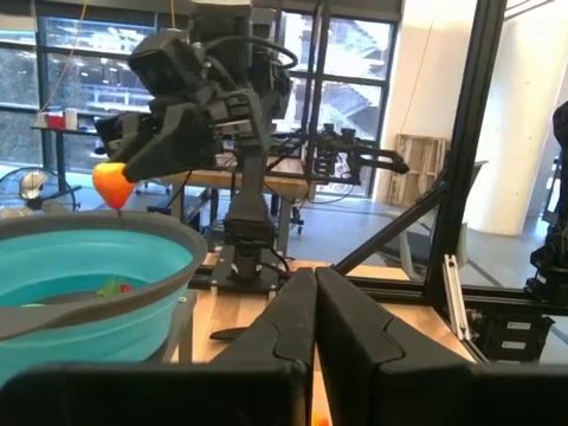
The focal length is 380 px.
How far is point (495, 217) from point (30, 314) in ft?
13.868

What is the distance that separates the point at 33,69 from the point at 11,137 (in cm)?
76.5

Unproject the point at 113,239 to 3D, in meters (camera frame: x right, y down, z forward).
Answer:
(-0.165, 0.026, 0.368)

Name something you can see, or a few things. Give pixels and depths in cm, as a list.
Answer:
- orange fruit [113,184]: 28.9 cm

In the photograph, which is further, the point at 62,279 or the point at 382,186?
the point at 382,186

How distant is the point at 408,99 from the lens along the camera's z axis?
3850mm

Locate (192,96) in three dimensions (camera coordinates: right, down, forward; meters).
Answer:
(-0.082, -0.104, 0.341)

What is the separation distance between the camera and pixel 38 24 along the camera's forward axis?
146.87 inches

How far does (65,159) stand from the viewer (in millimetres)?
3810

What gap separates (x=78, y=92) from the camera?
382.8 cm

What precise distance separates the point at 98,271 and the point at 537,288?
78.3 centimetres

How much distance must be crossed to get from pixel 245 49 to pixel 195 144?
0.130 m

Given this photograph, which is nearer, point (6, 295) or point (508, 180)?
point (6, 295)

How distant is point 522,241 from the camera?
385.8 centimetres

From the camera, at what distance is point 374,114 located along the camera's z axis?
12.939 feet

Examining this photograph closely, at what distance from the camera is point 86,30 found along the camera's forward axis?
3701 mm

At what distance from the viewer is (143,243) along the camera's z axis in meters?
0.366

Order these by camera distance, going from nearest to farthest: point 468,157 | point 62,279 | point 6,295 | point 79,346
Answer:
point 79,346, point 6,295, point 62,279, point 468,157
